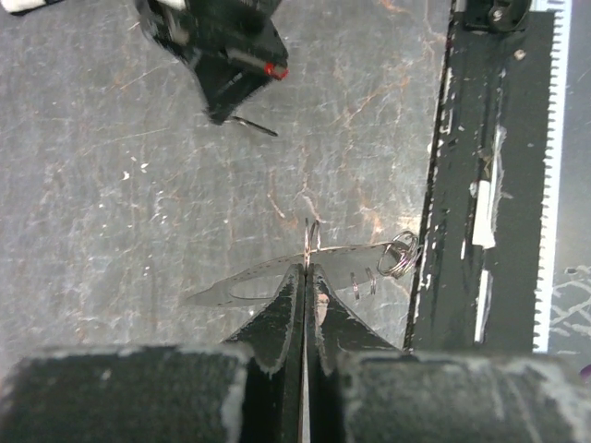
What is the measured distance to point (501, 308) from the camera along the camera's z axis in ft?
1.257

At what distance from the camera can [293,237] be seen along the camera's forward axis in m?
0.437

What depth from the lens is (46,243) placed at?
48.3 cm

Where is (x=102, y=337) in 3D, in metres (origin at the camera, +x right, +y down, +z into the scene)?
(-0.212, 0.128, 0.445)

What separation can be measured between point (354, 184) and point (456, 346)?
0.197m

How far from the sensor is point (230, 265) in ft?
1.446

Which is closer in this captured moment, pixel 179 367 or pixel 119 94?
pixel 179 367

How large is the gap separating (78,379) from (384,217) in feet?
1.343

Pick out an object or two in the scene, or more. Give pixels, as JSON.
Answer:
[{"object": "keyring", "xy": [398, 256]}]

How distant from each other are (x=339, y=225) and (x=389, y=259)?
0.064 meters

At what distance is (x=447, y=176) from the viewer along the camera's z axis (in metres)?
0.425

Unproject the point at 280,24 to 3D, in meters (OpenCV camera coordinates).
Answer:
(-0.019, -0.249, 0.504)

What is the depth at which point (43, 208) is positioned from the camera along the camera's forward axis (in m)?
0.495

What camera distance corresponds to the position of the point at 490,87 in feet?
1.442

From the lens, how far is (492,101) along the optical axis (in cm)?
43.5

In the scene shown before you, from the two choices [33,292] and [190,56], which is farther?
[33,292]

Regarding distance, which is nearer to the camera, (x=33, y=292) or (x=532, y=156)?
(x=532, y=156)

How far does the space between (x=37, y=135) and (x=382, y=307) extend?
0.479m
